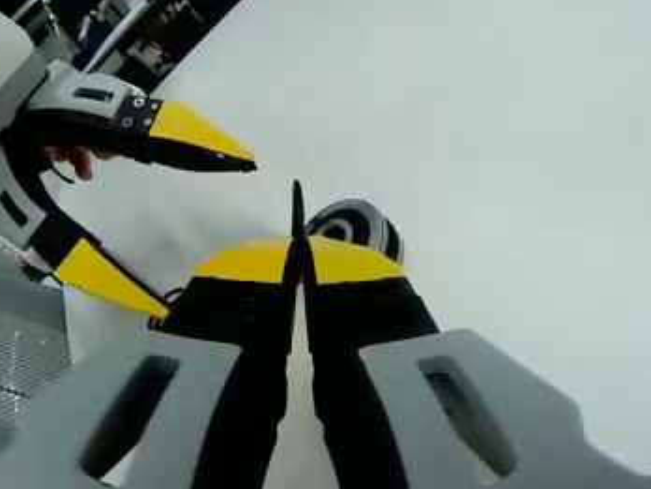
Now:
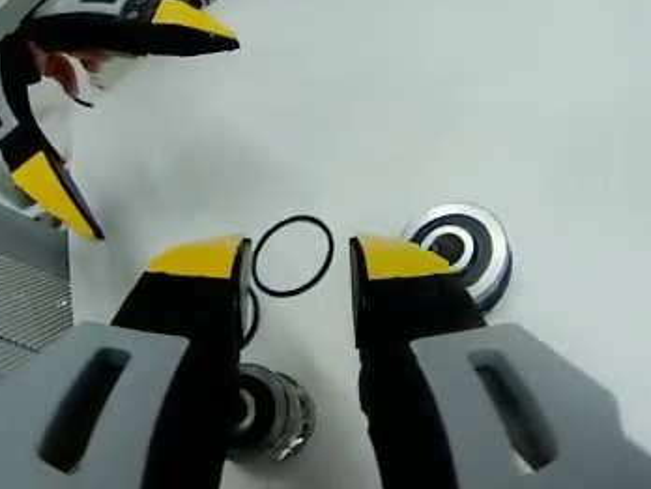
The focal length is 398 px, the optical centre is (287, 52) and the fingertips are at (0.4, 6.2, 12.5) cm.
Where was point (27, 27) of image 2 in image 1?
[22, 119]
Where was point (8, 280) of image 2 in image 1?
[18, 338]
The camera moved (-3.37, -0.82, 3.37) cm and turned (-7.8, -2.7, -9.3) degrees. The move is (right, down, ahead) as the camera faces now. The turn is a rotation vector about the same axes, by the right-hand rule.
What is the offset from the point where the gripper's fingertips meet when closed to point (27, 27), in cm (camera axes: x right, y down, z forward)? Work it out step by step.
Same point in image 1: (22, 119)
Lens distortion: too large to triangulate
Depth by eye: about 20.5 cm
Right of the camera: about -15.8 cm
Down from the camera: about -1.6 cm
Offset = (right, down, depth) - fingertips = (-15.8, -1.6, 20.5) - (0.4, 6.2, 12.5) = (-16.2, -7.8, 8.0) cm
Between the fingers? no
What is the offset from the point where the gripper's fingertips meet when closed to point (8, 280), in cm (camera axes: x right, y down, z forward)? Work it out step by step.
Same point in image 1: (18, 338)
Lens distortion: too large to triangulate
Depth by eye: about 21.5 cm
Right of the camera: about -21.8 cm
Down from the camera: about 17.7 cm
Offset = (right, down, depth) - fingertips = (-21.8, 17.7, 21.5) - (0.4, 6.2, 12.5) = (-22.2, 11.5, 9.0) cm
Between the fingers? no
